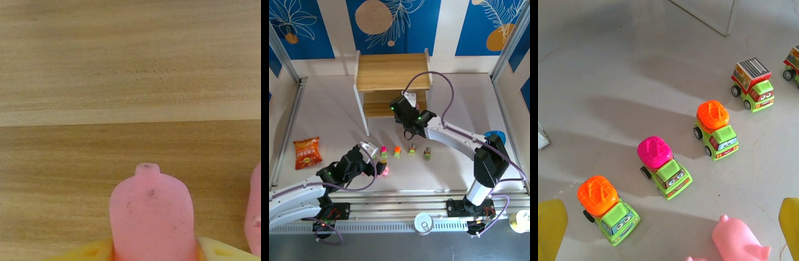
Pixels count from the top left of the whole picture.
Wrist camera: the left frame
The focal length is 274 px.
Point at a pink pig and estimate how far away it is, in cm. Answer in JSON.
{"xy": [151, 224], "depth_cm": 8.1}
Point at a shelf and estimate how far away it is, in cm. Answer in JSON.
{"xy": [71, 92], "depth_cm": 15.4}
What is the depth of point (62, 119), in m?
0.147
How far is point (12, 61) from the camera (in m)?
0.170
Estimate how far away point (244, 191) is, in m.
0.120
